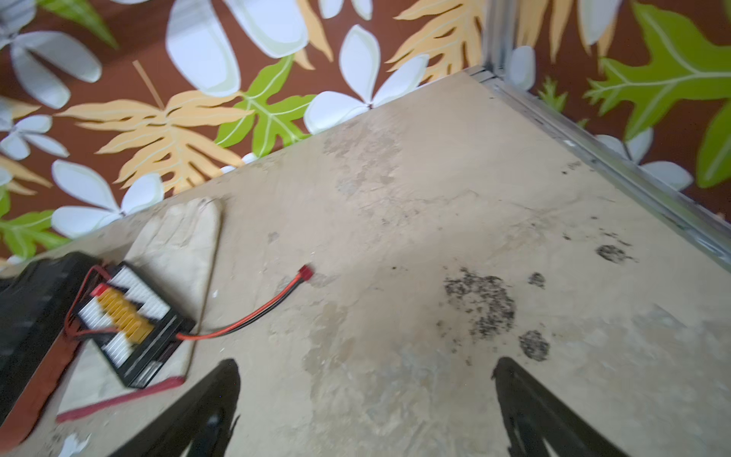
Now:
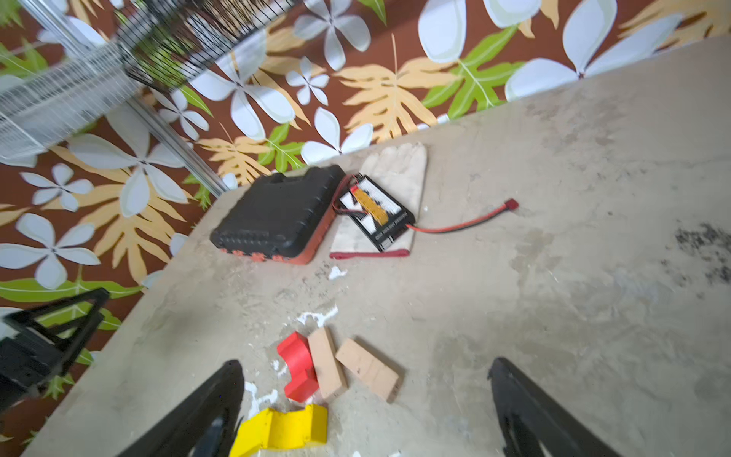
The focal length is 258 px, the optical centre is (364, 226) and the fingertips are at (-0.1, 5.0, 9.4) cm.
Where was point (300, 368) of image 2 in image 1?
out of view
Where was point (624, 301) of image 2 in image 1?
[411, 389]
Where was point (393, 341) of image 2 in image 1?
out of view
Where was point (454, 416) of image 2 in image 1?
out of view
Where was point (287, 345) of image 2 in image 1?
out of view
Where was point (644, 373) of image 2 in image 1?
out of view
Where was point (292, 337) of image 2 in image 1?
out of view
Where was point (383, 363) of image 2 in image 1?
out of view
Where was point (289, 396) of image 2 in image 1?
out of view
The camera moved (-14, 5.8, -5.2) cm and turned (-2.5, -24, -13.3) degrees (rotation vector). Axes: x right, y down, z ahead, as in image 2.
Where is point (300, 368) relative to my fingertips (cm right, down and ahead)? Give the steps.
Match in image 1: out of view, so can't triangulate
Estimated depth ≈ 30.5 cm
Right of the camera ≈ -7.6 cm
Down from the camera ≈ 15.6 cm
From the fingertips = (right, down, depth) − fingertips = (-7.6, 15.6, 30.5) − (-0.1, 5.0, 9.4) = (-7.5, 10.6, 21.1) cm
Is that point where the fingertips would close? no
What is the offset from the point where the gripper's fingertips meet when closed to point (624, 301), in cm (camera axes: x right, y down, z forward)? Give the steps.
Match in image 1: (411, 389)
Lens distortion: small
With the camera's turn undone = (411, 389) rotated by (2.5, 24, 13.3) degrees = (489, 417)
Disparity in x = 489 − 624 = -135 px
Pixels from centre = 489 − 364 = 125 px
Depth = (focal length × move right − pixels from centre × move ahead) / disparity = (258 × (-14) − 125 × (-5.2)) / (-135) = (-3612 − (-650)) / (-135) = -2962 / (-135) = 21.9 cm
Right of the camera ≈ 22.2 cm
Down from the camera ≈ 5.9 cm
From the fingertips = (right, down, depth) − fingertips = (22.2, 5.9, 21.9) − (-0.1, 5.0, 9.4) = (22.3, 0.9, 12.5) cm
Is that point where the fingertips would close? no
